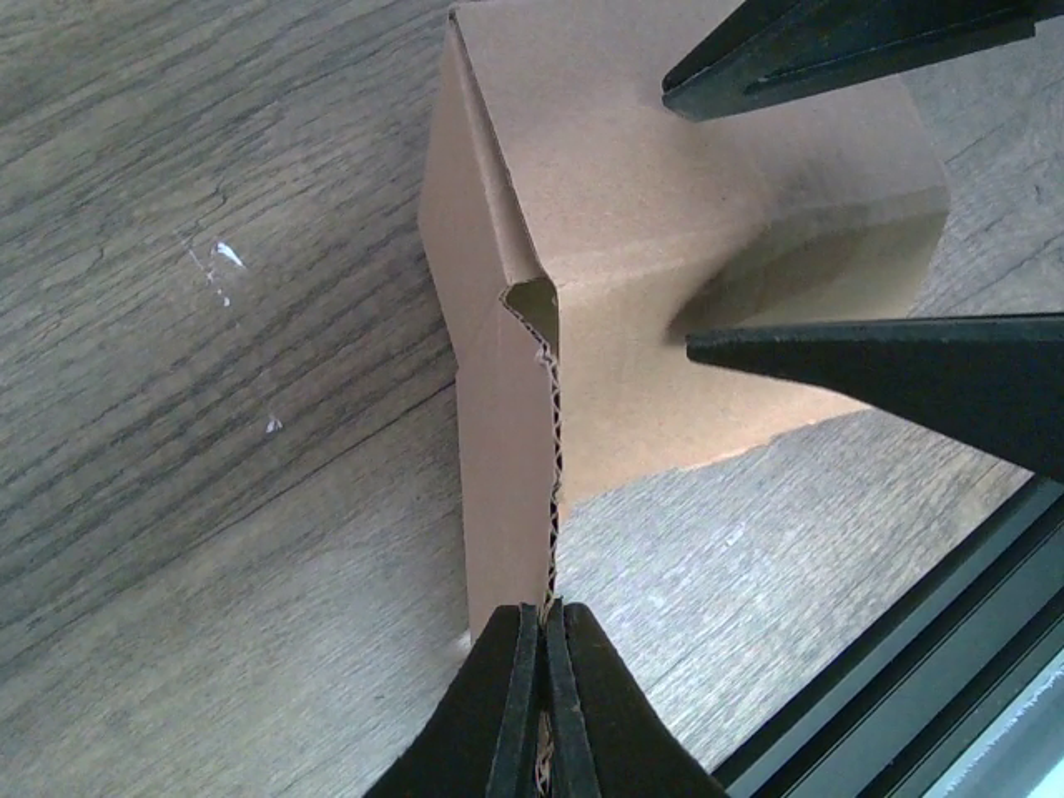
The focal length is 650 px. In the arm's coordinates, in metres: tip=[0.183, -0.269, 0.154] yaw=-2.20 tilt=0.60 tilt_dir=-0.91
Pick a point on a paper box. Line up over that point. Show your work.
Paper box: at (596, 225)
Spot straight below the gripper: (469, 555)
Gap right in the picture ≈ 0.014 m
Gap up in the picture ≈ 0.071 m
Picture right, in the arm's axes = (cos(yaw), sin(yaw)) = (cos(-2.20), sin(-2.20)) = (-0.589, -0.808)
Picture up, in the arm's axes = (-sin(yaw), cos(yaw)) = (0.808, -0.589)
Move = gap right × picture right + gap up × picture up = 0.014 × (-0.589, -0.808) + 0.071 × (0.808, -0.589) = (0.049, -0.053) m
Target = tip + move = (0.183, -0.269) + (0.049, -0.053) = (0.232, -0.322) m
Length of the move = √(0.049² + (-0.053)²) = 0.072 m
Lined up already (within 0.02 m)? 0.072 ≥ 0.02, so no
